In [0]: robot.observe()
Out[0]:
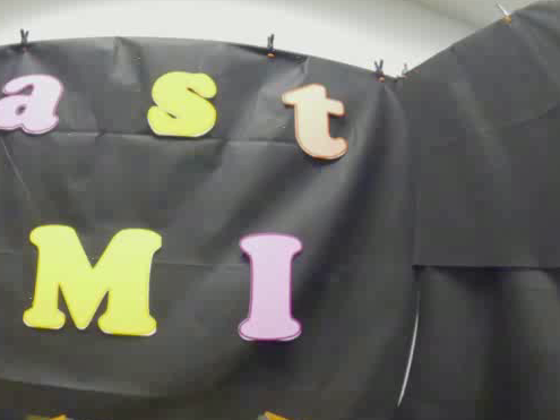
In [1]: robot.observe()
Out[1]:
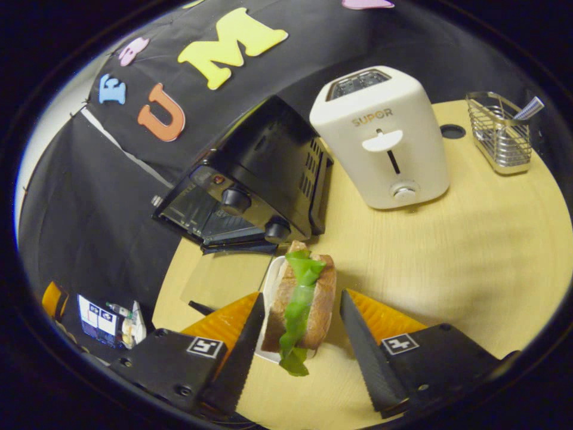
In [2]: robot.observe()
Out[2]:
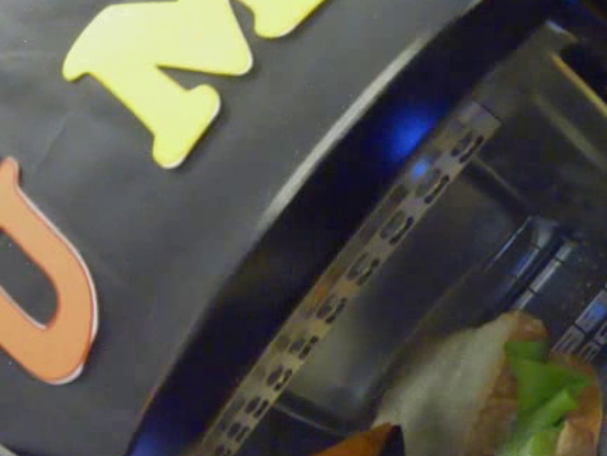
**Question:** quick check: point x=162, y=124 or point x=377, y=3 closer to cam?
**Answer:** That would be point x=377, y=3.

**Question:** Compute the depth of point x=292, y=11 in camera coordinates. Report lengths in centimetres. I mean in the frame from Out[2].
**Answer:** Its depth is about 51 cm.

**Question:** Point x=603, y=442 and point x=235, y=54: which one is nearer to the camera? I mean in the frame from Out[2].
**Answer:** That would be point x=603, y=442.

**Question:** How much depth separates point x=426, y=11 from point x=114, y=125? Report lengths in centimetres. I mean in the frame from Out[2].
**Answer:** About 10 cm.

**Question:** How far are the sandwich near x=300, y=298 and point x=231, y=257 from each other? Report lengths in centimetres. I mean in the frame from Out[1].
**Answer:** Straight line: 32 cm.

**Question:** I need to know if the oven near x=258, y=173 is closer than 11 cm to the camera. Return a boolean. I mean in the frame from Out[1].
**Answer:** false

